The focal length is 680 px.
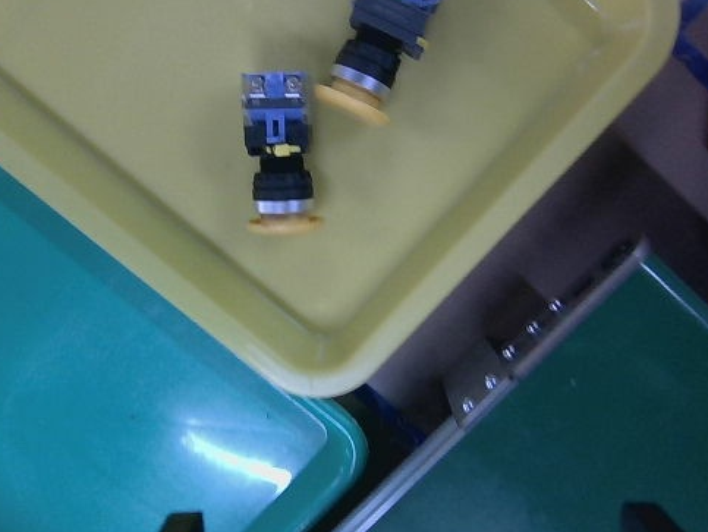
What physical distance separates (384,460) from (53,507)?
190 millimetres

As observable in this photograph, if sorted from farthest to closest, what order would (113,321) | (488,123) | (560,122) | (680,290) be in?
(113,321), (488,123), (560,122), (680,290)

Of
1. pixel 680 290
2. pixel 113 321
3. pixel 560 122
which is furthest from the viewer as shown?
pixel 113 321

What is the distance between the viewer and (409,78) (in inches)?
13.10

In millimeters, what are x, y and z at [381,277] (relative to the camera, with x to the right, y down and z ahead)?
(14, 6, 355)

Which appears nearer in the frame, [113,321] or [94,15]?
[94,15]

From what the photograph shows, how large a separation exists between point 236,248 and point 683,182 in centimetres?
22.9

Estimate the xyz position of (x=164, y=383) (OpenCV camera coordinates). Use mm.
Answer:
(-102, 63, 368)

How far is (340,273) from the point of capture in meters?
0.355

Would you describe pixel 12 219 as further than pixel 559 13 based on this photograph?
Yes

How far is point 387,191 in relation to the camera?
0.345m

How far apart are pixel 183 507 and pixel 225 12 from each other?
26.7cm

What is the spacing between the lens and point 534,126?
0.331m

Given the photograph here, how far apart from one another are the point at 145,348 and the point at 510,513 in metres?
0.203

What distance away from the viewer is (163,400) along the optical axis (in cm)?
37.0

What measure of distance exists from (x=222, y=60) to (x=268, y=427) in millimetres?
193

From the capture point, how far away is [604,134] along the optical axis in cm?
33.8

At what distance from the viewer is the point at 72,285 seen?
1.172 feet

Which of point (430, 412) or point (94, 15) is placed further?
point (430, 412)

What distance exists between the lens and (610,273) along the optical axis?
285 millimetres

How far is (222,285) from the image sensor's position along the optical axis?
34.3cm

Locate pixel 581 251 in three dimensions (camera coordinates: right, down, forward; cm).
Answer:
(11.7, -0.8, 35.1)

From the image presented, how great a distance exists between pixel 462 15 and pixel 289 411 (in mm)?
221
